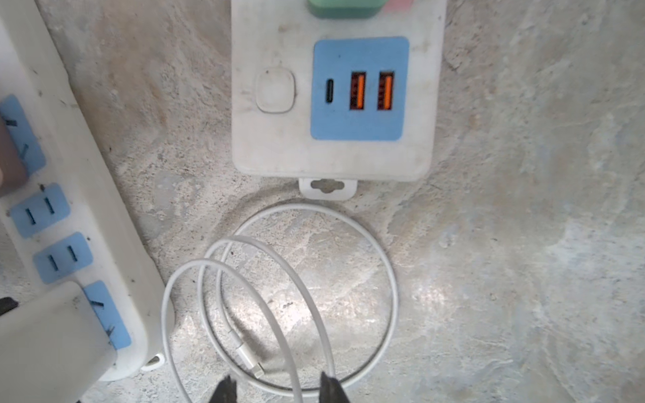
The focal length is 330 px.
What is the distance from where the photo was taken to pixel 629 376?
173 millimetres

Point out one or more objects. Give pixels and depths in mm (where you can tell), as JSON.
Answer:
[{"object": "bench", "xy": [592, 248], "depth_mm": 165}, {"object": "coiled white cable", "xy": [299, 206]}]

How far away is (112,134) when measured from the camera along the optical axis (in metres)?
0.17

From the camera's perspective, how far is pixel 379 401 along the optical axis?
183 millimetres

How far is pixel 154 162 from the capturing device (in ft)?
0.56

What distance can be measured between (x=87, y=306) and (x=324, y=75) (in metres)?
0.15

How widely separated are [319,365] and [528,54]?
168mm

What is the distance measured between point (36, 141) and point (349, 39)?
151 mm

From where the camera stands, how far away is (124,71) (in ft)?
0.54

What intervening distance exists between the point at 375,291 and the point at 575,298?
0.290 ft

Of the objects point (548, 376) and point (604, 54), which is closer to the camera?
point (604, 54)

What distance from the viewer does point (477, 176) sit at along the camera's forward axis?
0.16 m

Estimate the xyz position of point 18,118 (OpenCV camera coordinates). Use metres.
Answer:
(-0.147, -0.037, 0.143)

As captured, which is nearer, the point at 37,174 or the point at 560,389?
the point at 37,174

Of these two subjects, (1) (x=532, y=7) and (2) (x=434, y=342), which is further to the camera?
(2) (x=434, y=342)

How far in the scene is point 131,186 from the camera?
0.17 meters

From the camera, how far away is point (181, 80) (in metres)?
0.16

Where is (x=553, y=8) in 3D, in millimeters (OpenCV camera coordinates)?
(93, -74, 151)
